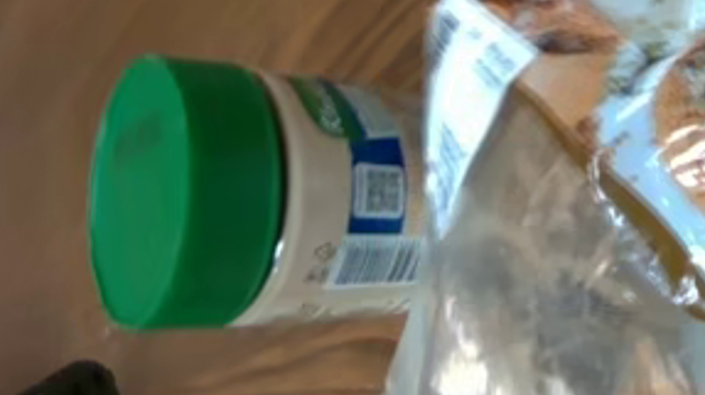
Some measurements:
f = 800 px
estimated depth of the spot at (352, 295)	20 centimeters
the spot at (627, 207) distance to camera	10 centimeters
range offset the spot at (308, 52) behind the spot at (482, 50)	17 centimeters
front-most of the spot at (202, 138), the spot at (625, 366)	the spot at (625, 366)
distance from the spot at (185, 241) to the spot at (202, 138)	2 centimeters
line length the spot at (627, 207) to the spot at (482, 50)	4 centimeters
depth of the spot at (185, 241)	17 centimeters
